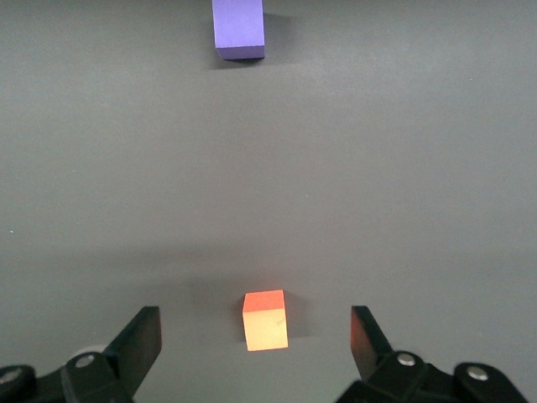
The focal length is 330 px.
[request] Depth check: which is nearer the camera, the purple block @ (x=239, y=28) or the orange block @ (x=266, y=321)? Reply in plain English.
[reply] The nearer one is the purple block.
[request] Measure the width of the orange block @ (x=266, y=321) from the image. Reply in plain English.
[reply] Just about 6.3 cm.
